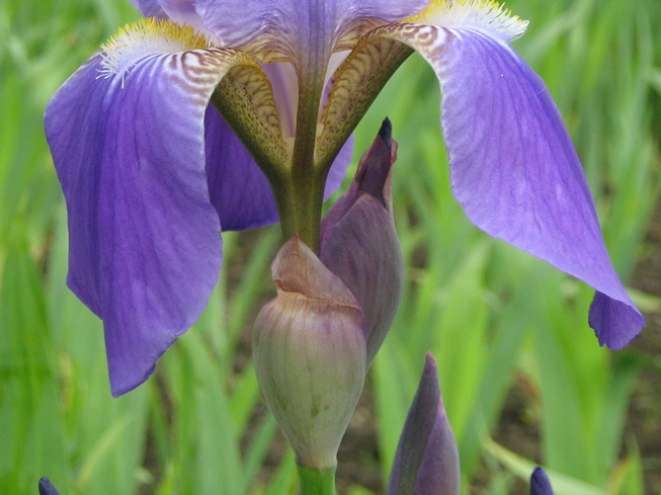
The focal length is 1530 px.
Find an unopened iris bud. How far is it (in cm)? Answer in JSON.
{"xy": [368, 240], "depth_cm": 28.0}
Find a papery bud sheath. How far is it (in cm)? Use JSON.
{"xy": [310, 354], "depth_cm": 26.3}
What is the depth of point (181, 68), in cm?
26.9
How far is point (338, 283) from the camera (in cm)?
27.1
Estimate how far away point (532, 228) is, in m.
0.251
